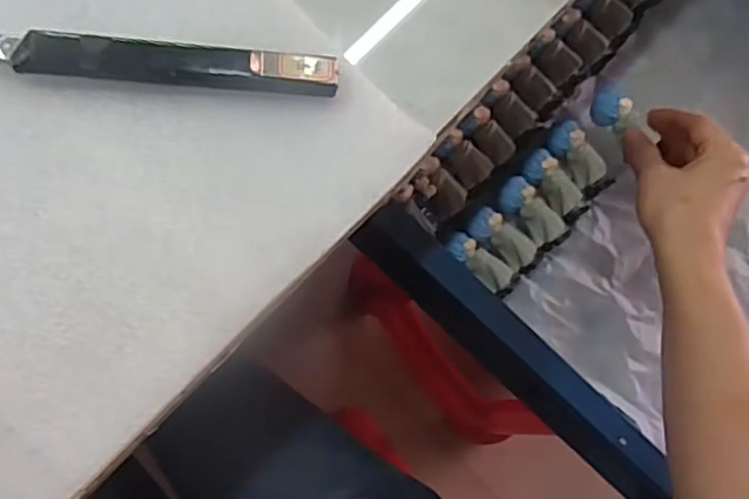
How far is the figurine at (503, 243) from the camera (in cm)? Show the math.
Edges: (474, 215), (534, 264)
True span ~ 5.7 cm
Span in the image = sqrt((534 - 474)**2 + (264 - 215)**2) = 77 px
Focal length ~ 660 px
Distance from the camera = focal length * true span / span in the image = 660 * 5.7 / 77 = 48.9 cm
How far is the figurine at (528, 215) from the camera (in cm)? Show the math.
Edges: (503, 185), (559, 240)
True span ~ 5.8 cm
Span in the image = sqrt((559 - 503)**2 + (240 - 185)**2) = 78 px
Distance from the camera = focal length * true span / span in the image = 660 * 5.8 / 78 = 49.1 cm
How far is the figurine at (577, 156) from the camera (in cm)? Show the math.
Edges: (555, 125), (601, 185)
True span ~ 5.8 cm
Span in the image = sqrt((601 - 555)**2 + (185 - 125)**2) = 76 px
Distance from the camera = focal length * true span / span in the image = 660 * 5.8 / 76 = 50.4 cm
